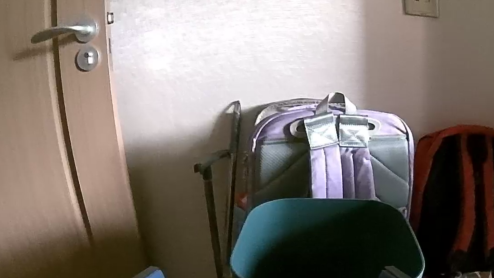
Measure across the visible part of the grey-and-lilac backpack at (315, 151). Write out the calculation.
Physical size ≈ 29.5 cm
Endpoints: (247, 149), (413, 156)
Size in the image = sqrt((413 - 247)^2 + (156 - 149)^2) = 166 px
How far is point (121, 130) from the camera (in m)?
0.781
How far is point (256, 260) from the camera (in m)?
0.512
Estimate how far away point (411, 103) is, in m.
0.707
